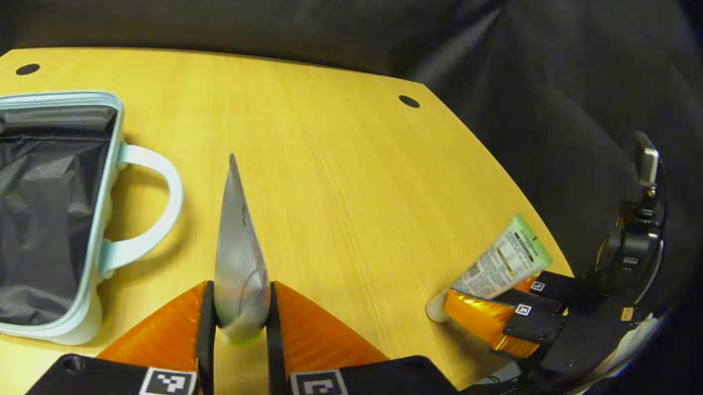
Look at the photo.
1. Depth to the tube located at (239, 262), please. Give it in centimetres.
10.7 centimetres
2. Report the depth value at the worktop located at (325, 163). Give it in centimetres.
44.2 centimetres
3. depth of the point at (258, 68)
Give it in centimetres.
59.0 centimetres
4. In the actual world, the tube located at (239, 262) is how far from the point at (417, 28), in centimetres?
79.1 centimetres
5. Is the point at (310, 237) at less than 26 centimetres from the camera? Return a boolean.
false
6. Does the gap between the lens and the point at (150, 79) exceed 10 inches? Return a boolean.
true
